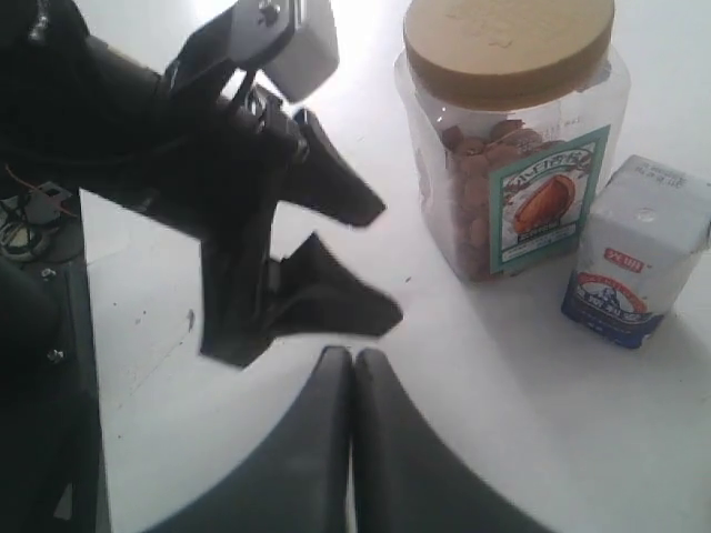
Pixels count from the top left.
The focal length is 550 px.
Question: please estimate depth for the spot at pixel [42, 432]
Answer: 349 mm

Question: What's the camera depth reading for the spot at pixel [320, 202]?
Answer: 270 mm

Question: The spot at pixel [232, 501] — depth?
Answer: 63 mm

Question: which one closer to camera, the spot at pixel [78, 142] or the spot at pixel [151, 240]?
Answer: the spot at pixel [78, 142]

